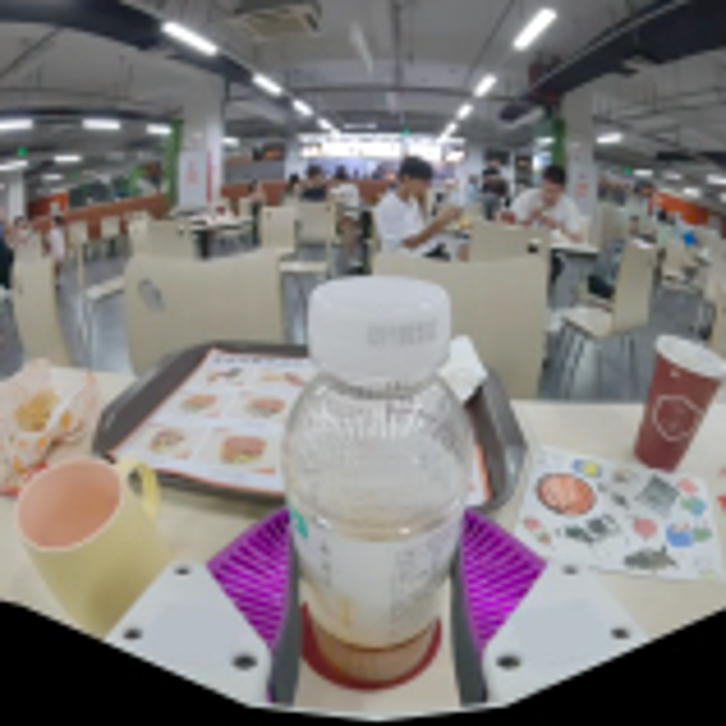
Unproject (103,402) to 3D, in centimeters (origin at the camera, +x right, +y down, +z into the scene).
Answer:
(-34.5, 5.3, 45.0)

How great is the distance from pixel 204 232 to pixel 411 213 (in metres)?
1.36

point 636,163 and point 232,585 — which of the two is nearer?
point 232,585

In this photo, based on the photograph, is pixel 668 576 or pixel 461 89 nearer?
pixel 668 576

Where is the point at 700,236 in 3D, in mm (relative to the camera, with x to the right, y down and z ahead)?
(5115, -1912, 4192)

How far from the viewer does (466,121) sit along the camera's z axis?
6573 millimetres

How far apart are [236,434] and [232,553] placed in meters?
0.30

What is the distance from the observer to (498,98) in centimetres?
605.1

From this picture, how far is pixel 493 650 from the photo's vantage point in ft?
0.21

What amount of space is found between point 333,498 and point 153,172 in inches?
331.15

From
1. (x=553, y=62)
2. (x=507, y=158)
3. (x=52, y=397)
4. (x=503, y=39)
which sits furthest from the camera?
(x=507, y=158)

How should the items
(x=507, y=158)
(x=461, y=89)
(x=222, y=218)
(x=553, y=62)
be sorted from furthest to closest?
(x=507, y=158), (x=461, y=89), (x=553, y=62), (x=222, y=218)

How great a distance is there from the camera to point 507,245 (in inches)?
62.94

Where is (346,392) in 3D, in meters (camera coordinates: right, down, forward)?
(-0.004, 0.007, 0.096)

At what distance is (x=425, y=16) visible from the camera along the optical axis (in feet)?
11.76

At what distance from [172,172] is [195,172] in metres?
0.49

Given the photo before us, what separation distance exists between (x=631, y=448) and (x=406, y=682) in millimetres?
346

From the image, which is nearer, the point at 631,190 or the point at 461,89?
the point at 631,190

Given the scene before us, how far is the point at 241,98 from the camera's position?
6.17m

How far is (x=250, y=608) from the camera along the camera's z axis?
82 millimetres

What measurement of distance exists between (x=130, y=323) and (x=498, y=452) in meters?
0.74

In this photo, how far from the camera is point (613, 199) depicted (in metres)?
5.57

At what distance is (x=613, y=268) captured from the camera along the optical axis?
2.15 m
